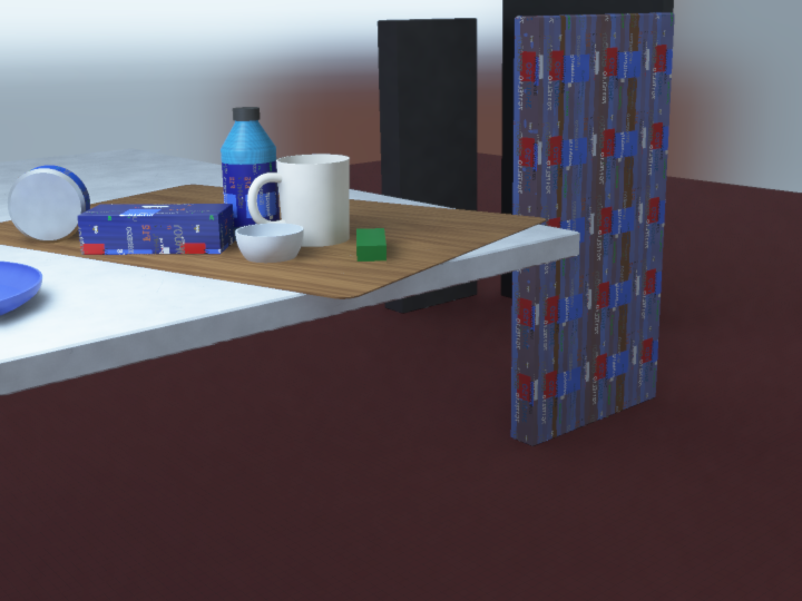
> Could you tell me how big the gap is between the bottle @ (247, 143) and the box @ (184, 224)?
About 0.2 inches.
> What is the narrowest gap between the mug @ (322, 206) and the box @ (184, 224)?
About 1.0 inches.
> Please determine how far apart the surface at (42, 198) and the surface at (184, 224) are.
About 7.2 inches.
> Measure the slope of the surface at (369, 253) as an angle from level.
About 90 degrees.
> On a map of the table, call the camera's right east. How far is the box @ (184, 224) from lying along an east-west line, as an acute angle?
About 5 degrees.
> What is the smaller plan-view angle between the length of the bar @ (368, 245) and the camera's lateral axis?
About 88 degrees.
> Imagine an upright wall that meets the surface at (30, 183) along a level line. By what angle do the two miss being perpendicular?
About 90 degrees.
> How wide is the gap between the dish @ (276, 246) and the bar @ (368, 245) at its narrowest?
About 2.2 inches.
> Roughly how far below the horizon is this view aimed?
About 16 degrees.
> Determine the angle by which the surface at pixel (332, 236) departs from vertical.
About 3 degrees.
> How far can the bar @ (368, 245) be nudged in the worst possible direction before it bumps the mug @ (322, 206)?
About 0.6 inches.
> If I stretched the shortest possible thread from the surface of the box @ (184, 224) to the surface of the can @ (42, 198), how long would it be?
About 0.6 inches.
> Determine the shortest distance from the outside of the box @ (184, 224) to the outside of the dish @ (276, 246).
About 0.9 inches.
